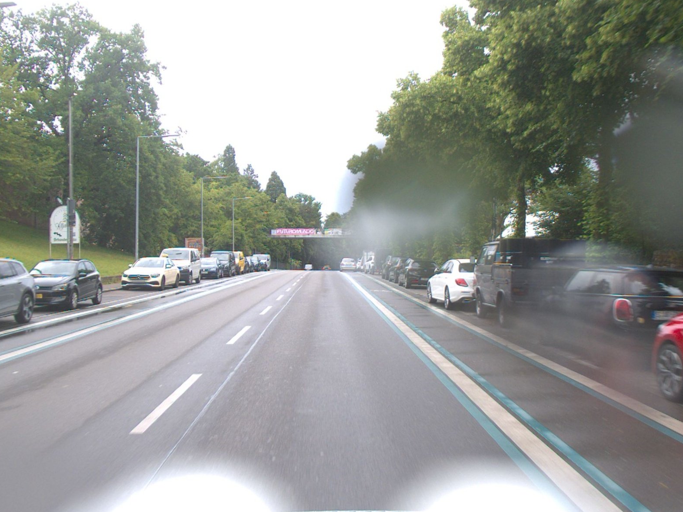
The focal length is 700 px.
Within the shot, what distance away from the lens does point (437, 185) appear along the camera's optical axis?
42.4 m

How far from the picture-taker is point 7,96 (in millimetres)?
43703

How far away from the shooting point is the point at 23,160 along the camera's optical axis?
48.3m

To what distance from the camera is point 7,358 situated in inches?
423

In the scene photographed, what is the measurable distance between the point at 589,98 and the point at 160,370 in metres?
15.1

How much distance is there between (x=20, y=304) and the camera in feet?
52.9

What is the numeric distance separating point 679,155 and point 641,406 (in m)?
20.3

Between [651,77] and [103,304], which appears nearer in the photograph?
[651,77]

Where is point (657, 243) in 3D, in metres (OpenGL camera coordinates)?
(13.77, 0.54, -30.70)

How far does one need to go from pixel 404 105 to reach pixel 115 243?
48696 mm

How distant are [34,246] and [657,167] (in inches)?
1449

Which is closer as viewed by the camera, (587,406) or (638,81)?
(587,406)

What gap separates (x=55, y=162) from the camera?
1967 inches

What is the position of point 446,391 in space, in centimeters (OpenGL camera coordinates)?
(118, -146, -793)

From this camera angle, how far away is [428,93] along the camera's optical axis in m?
25.4

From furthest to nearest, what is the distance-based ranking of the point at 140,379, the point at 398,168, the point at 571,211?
the point at 398,168
the point at 571,211
the point at 140,379

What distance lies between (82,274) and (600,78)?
15431 mm

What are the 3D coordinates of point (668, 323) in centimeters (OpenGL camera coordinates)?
(379, -75, -818)

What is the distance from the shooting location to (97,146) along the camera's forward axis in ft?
185

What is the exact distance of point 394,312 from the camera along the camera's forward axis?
18.5 meters

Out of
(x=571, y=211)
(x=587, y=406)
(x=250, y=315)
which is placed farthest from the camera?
(x=571, y=211)

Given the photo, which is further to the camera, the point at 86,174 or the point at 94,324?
the point at 86,174

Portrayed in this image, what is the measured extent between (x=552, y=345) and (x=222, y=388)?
6712 mm
